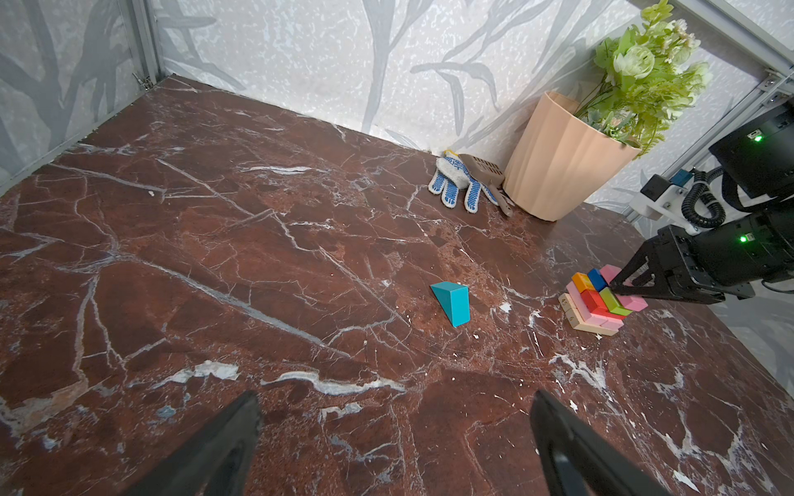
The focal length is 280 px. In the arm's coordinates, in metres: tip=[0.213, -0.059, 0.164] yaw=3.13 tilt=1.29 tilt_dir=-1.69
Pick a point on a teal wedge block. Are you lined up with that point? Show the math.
Teal wedge block: pixel (452, 302)
Spot straight below the gripper: (316, 486)
Gap right in the picture ~ 0.124 m
Gap up in the picture ~ 0.161 m
Picture right, in the arm's axes = (cos(yaw), sin(yaw)) = (cos(3.13), sin(3.13)) = (-1.000, 0.012)
Picture up, in the arm's axes = (-sin(yaw), cos(yaw)) = (-0.012, -1.000)
Move = gap right * picture right + gap up * picture up = 0.124 * (-1.000, 0.012) + 0.161 * (-0.012, -1.000) = (-0.126, -0.160) m
Goal = tip + move = (0.213, -0.059) + (-0.126, -0.160) = (0.087, -0.219) m
Length of the move = sqrt((-0.126)**2 + (-0.160)**2) = 0.204 m
Lined up (within 0.02 m)? 0.204 >= 0.02, so no
